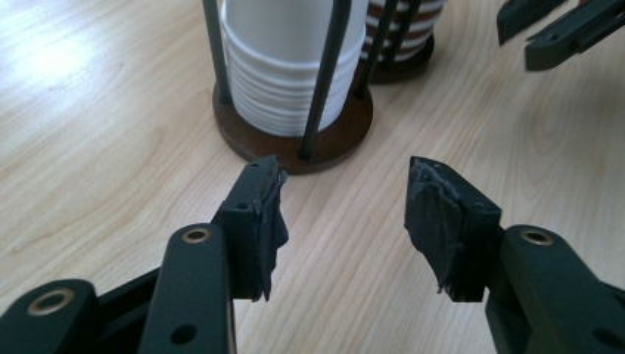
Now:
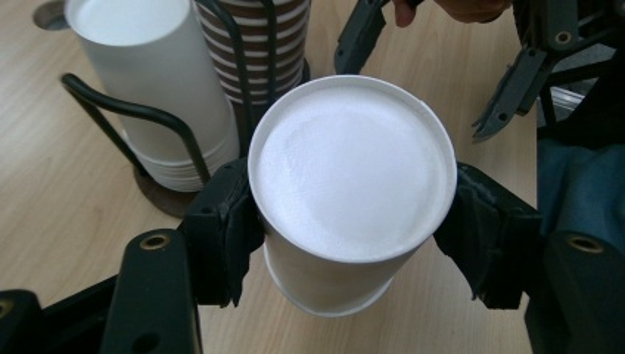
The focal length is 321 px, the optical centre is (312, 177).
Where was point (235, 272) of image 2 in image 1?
on the gripper
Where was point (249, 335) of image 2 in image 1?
[316, 335]
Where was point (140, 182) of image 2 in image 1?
[218, 110]
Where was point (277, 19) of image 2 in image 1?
out of view
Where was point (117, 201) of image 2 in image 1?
[184, 126]
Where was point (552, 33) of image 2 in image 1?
out of view
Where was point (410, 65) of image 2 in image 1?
hidden
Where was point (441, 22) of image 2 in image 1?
hidden
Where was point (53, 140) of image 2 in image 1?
[130, 46]
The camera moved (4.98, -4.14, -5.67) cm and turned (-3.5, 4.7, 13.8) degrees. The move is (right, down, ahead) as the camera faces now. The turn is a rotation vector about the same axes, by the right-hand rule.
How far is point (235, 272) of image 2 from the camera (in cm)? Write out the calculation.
Match in image 1: it moves with the camera, so can't triangulate
Depth by eye ~ 8.0 cm
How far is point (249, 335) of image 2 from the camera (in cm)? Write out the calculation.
Match in image 1: (316, 335)
Lens distortion: small
Corrected for the turn = (316, 335) rotated by (3.5, -4.7, -13.8) degrees = (324, 309)
Shift in x = 324 - 249 = 75 px
Pixels from centre = 324 - 312 = 12 px
Depth = (focal length * move right - pixels from centre * move ahead) / shift = (321 * 4.98 - 12 * (-5.67)) / 75 = (1598.58 - (-68.04)) / 75 = 1666.62 / 75 = 22.2 cm
